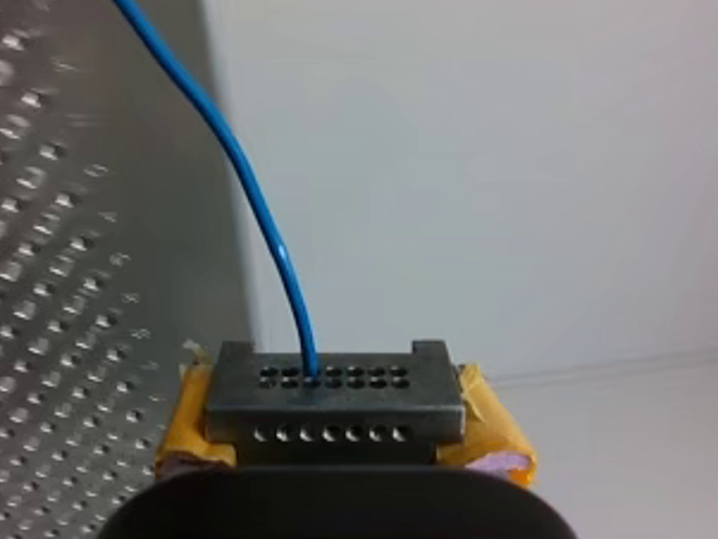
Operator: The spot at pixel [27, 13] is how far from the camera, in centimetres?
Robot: Its depth is about 23.1 cm.
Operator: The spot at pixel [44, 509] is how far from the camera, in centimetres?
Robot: Its depth is about 37.0 cm.
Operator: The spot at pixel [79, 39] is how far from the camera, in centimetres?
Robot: Its depth is about 23.9 cm.
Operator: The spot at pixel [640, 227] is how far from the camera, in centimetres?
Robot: Its depth is about 61.0 cm.
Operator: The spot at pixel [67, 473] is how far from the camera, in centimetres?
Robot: Its depth is about 35.5 cm.
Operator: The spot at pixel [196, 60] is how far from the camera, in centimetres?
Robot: Its depth is about 25.0 cm.
